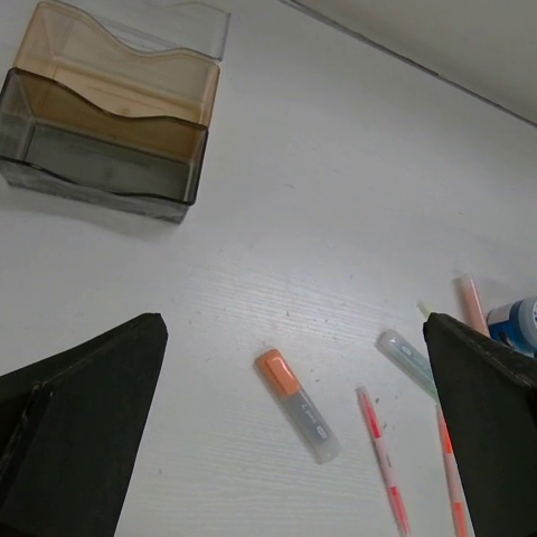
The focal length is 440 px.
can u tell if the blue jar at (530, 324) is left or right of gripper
Right.
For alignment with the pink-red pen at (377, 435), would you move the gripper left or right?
Right.
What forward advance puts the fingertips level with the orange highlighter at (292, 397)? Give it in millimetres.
86 millimetres.
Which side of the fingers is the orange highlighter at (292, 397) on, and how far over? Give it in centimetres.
Left: 1.2 centimetres.
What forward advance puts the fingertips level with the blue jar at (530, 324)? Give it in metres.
0.182 metres.
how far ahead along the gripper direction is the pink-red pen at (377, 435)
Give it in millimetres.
69 millimetres.
